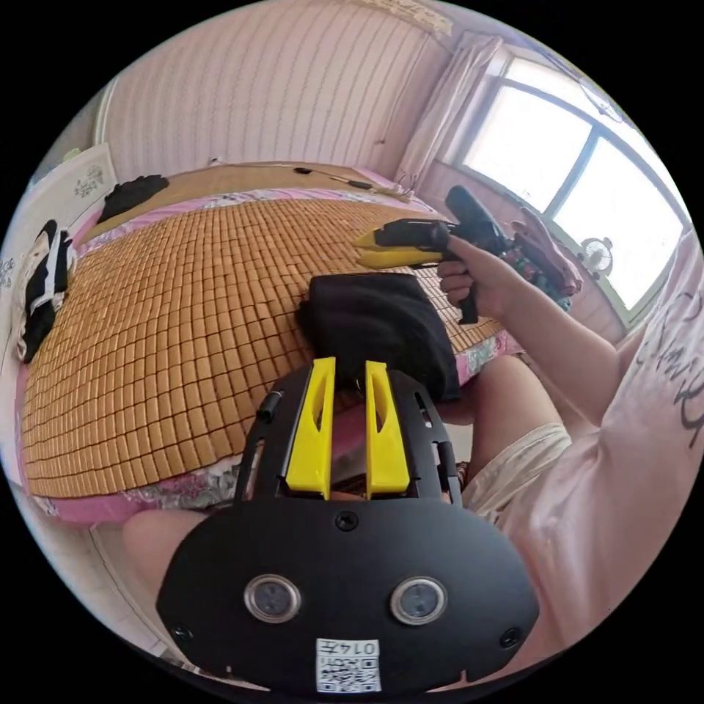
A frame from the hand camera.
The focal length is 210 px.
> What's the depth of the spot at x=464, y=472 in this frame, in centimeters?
34.2 cm.
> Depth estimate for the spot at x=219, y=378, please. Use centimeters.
30.2 cm.
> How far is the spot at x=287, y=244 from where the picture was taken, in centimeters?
56.0 cm.
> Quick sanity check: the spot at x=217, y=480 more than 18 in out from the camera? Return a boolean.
False
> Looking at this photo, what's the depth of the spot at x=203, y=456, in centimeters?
23.4 cm.
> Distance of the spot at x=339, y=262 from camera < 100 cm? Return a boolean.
True
